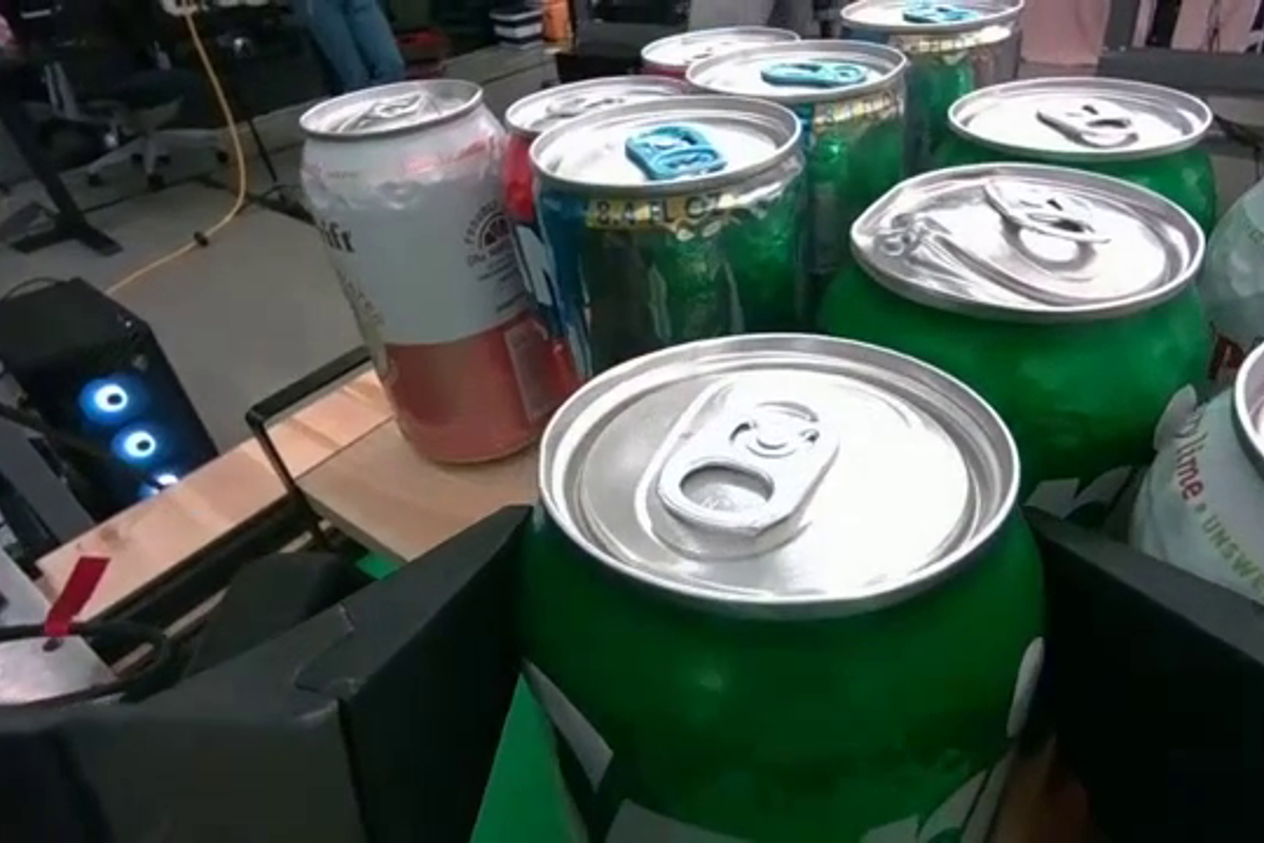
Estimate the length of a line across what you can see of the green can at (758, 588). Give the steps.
Real size ≈ 5.8 cm
Edges: (520, 588), (1040, 588)
Apparent size = 1040 − 520 = 520 px
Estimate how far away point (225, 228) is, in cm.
319.0
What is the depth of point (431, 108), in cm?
22.5
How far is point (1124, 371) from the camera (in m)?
0.110
